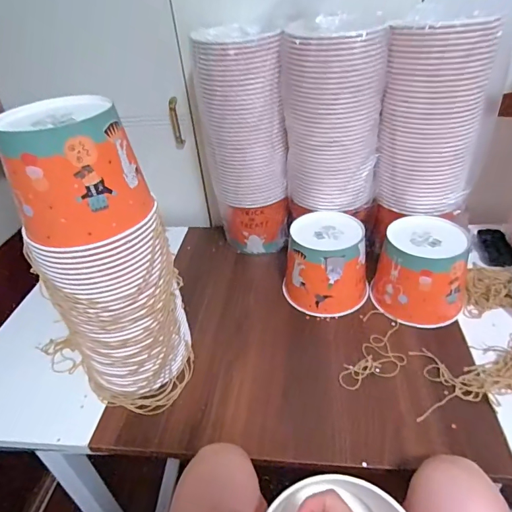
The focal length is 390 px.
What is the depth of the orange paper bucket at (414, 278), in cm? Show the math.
Edge pixels: (420, 215), (420, 328)
Actual size: about 19.4 cm
Size in pixels = 328 - 215 = 113 px
Depth = focal length * actual size / size in pixels = 390 * 19.4 / 113 = 67.0 cm
